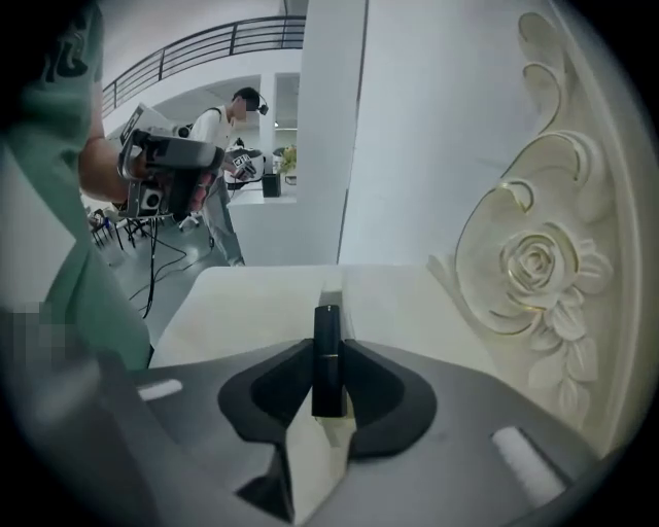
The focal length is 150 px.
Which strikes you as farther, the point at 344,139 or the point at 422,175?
the point at 344,139

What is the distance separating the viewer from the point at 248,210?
698 mm

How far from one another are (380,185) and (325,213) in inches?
16.66

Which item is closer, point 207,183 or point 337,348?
point 337,348

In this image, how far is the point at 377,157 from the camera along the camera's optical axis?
0.378 metres

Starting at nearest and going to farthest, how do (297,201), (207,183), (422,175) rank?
(207,183) < (422,175) < (297,201)

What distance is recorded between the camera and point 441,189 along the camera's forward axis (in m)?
0.187

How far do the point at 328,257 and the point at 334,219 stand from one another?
0.863ft

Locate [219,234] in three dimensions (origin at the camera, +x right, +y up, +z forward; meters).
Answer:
(-0.849, 0.217, 1.046)

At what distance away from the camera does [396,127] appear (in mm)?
265

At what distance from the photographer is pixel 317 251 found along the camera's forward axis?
36.52 inches

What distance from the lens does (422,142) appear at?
0.204 metres

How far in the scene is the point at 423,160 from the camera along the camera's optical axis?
0.212 metres

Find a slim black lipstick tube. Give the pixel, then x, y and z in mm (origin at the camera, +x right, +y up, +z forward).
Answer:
(326, 356), at (-2, -67, 101)

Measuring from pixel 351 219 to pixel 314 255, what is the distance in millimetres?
377

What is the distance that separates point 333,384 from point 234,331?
0.175 meters

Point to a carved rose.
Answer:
(535, 269)

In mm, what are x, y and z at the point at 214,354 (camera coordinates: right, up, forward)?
(-157, -126, 165)

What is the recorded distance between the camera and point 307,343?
10.0cm
